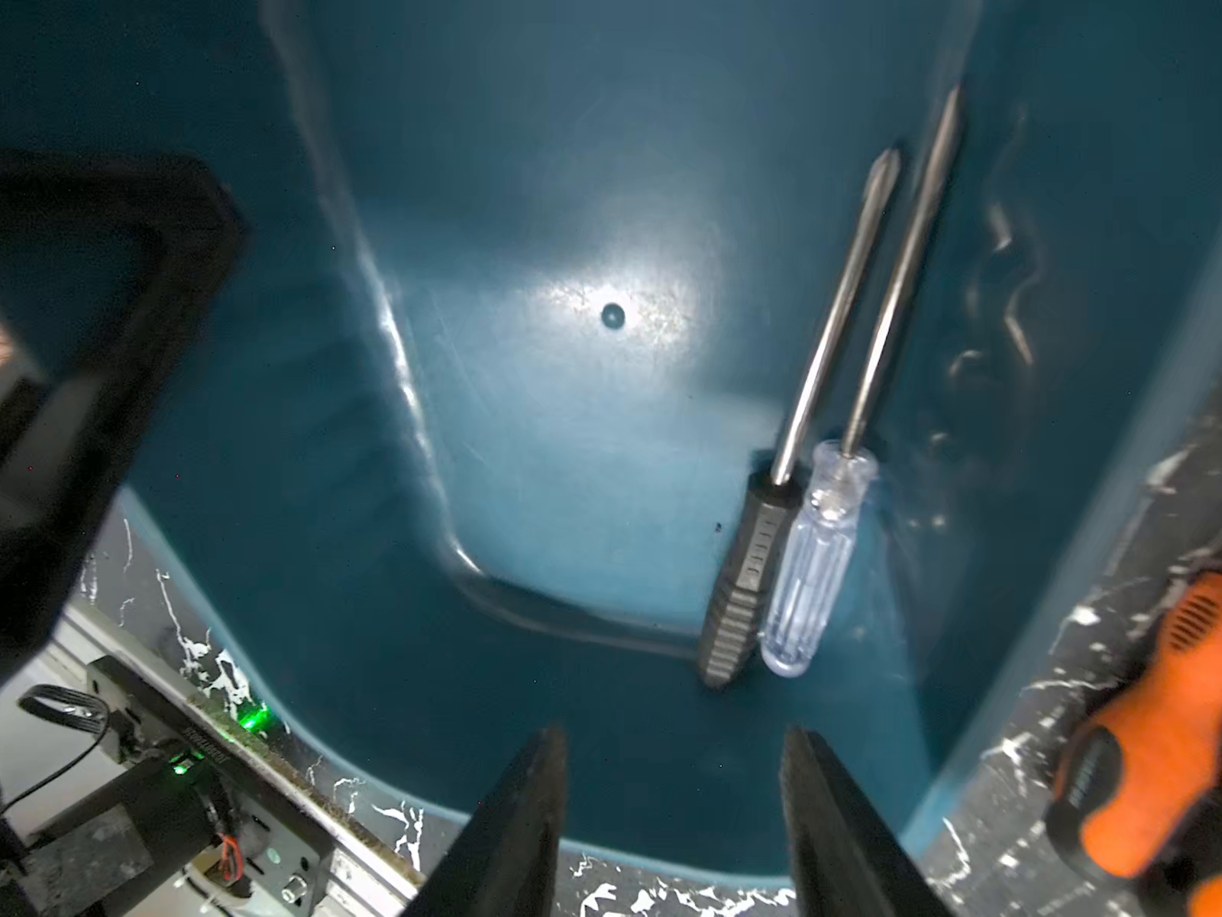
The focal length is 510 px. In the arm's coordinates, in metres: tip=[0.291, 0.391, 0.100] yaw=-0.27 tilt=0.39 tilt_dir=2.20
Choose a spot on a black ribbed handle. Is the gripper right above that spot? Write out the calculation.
Black ribbed handle: pixel (744, 572)
Spot straight below the gripper: (744, 603)
Offset right in the picture ≈ 0.000 m
Offset up in the picture ≈ 0.009 m
Picture right, in the arm's axes = (cos(yaw), sin(yaw)) = (cos(-0.27), sin(-0.27)) = (0.964, -0.267)
Picture up, in the arm's axes = (-sin(yaw), cos(yaw)) = (0.267, 0.964)
Move = offset right × picture right + offset up × picture up = 0.000 × (0.964, -0.267) + 0.009 × (0.267, 0.964) = (0.002, 0.009) m
New position = tip + move = (0.291, 0.391) + (0.002, 0.009) = (0.293, 0.400) m
Length of the move = √(0.002² + 0.009²) = 0.009 m
Lined up (within 0.02 m)? 0.009 < 0.02, so yes
